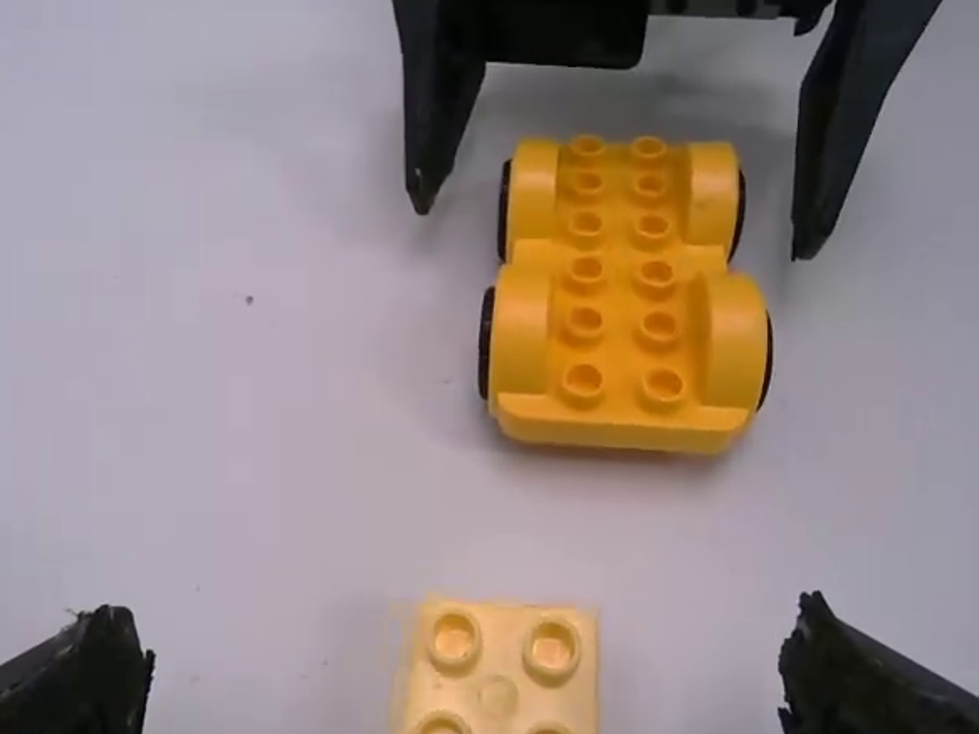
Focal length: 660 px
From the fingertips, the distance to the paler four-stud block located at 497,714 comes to 0.6 inches.
